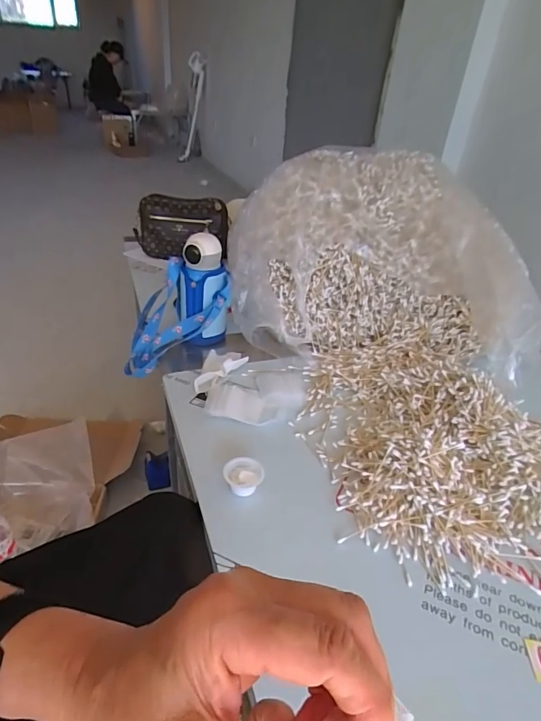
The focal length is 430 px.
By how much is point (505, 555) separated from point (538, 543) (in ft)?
0.184

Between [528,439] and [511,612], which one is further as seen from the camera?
[528,439]

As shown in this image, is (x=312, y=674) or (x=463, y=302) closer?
(x=312, y=674)

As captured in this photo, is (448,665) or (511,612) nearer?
(448,665)

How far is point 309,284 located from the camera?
833mm

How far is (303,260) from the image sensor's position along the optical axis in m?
0.840

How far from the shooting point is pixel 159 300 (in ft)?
2.931

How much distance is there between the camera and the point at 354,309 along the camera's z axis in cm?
86.8

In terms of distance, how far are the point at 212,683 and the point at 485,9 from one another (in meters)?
1.940

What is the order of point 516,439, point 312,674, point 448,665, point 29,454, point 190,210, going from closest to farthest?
point 312,674 < point 448,665 < point 516,439 < point 29,454 < point 190,210

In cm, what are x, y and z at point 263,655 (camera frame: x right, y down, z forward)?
(-0.2, 10.0, 14.1)

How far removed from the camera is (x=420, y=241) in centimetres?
87.9

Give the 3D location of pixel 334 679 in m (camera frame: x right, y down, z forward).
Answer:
(0.021, 0.107, 0.140)

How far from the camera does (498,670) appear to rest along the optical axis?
42.0 centimetres

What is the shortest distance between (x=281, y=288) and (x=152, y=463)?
0.572m

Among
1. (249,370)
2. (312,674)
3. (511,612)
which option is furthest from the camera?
(249,370)

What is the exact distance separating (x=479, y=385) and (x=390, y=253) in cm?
29.3

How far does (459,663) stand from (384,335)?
0.581m

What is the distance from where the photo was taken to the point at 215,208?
1180mm

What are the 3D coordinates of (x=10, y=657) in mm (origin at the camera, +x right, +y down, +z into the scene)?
(-115, 132, 178)

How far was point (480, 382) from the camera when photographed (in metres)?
0.718

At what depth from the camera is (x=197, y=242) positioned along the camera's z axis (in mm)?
798

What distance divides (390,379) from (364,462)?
20.3 cm
